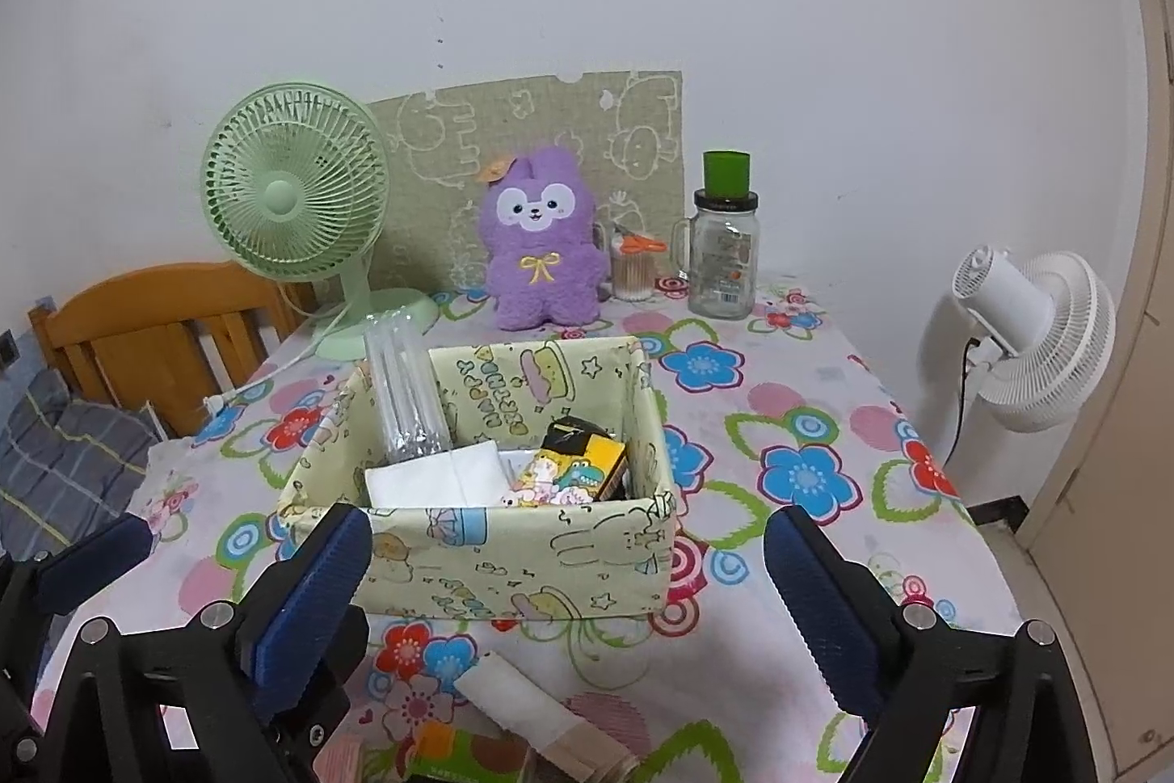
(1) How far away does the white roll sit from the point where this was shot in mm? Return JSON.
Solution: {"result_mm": 193}
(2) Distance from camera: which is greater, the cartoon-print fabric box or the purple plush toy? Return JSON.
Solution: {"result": "purple plush toy"}
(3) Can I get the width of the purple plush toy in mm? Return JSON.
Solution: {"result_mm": 124}
